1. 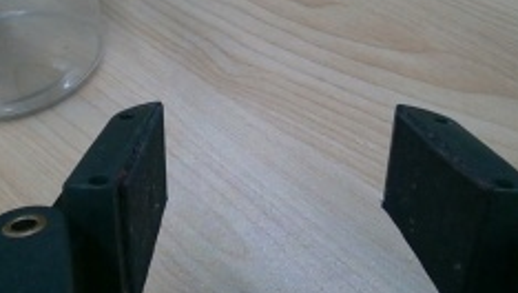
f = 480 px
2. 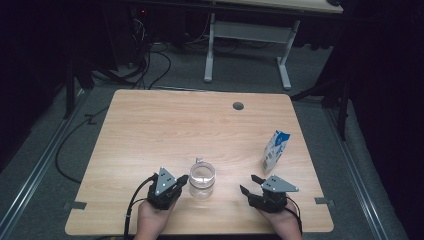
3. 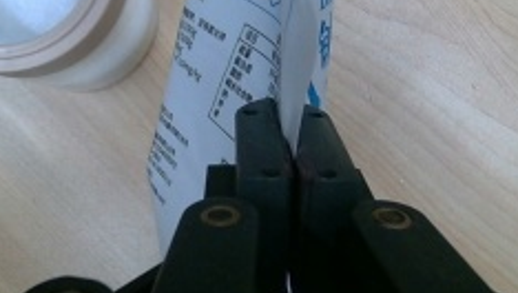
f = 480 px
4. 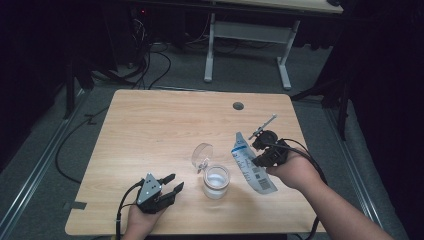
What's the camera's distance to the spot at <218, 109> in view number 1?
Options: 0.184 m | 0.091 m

0.184 m

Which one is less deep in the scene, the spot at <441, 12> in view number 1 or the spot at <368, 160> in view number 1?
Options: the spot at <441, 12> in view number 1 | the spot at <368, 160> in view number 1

the spot at <368, 160> in view number 1

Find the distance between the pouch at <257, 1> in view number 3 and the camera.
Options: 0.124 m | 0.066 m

0.124 m

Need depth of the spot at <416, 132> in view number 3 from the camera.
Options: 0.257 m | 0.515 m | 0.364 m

0.257 m

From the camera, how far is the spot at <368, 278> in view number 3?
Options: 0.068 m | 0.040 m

0.068 m

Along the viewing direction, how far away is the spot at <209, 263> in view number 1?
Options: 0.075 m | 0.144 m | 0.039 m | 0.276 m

0.144 m

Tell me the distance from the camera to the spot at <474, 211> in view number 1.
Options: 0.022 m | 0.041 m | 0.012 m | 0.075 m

0.075 m

